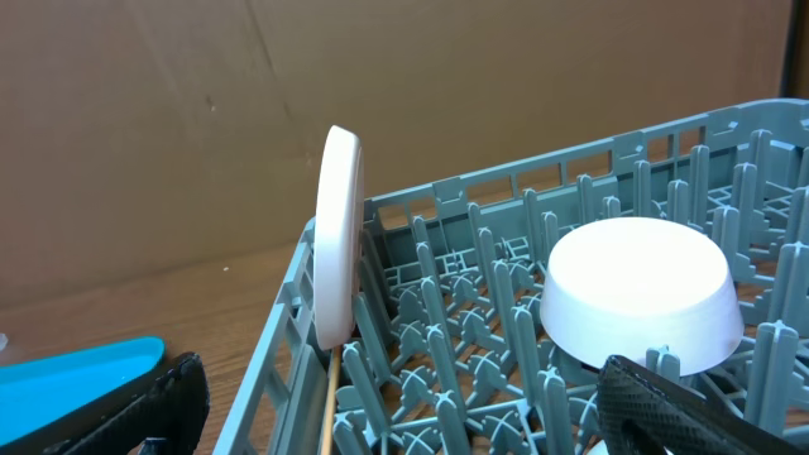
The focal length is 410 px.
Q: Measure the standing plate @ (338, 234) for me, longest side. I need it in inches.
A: 6.4 in
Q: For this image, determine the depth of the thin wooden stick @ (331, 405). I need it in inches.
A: 11.9 in
